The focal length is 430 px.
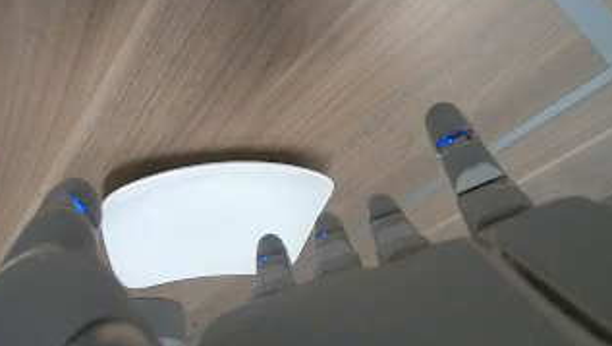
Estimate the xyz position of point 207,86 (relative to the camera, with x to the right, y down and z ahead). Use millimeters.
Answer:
(-68, -55, 283)

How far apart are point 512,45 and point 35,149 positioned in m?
0.350

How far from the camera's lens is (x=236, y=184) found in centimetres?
36.2

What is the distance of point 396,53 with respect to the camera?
12.14 inches

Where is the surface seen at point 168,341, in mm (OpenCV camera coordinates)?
(-184, 205, 549)

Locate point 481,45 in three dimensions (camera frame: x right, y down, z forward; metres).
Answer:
(0.118, -0.082, 0.326)

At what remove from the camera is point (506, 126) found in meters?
0.423

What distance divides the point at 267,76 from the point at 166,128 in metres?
0.083

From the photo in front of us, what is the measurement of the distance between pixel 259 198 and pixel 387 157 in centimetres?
12.2

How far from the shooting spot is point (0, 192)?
0.310 m

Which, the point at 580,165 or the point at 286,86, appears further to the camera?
the point at 580,165

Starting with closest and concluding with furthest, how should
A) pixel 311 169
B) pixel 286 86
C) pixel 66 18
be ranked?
1. pixel 66 18
2. pixel 286 86
3. pixel 311 169

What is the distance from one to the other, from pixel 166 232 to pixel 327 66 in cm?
21.2

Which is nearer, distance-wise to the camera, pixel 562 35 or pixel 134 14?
pixel 134 14

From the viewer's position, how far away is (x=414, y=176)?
458 millimetres

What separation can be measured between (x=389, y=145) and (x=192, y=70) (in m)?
0.199

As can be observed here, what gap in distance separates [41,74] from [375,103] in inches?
9.46

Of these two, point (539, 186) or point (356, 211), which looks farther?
point (539, 186)

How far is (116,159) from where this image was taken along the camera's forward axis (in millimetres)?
316

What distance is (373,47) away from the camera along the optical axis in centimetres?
29.8

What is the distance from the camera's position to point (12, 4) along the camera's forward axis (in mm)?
198

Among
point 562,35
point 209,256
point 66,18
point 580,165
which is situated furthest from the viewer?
point 580,165

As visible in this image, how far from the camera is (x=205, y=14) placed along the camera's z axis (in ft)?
0.784
